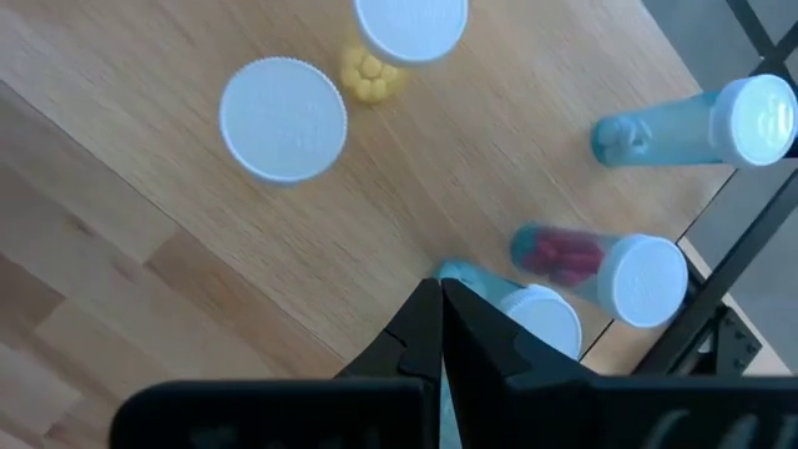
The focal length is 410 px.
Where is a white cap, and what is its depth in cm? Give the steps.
Pixel: (281, 110)
Edges: (220, 120), (346, 120)
Apparent size = 346 - 220 = 126 px
True size ≈ 2.6 cm
Distance from the camera = focal length × true size / apparent size = 410 × 2.6 / 126 = 8.5 cm
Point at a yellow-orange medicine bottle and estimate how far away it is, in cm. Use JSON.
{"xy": [405, 33], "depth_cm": 8.9}
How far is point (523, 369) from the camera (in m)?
0.060
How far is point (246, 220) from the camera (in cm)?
14.3
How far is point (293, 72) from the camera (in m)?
0.084
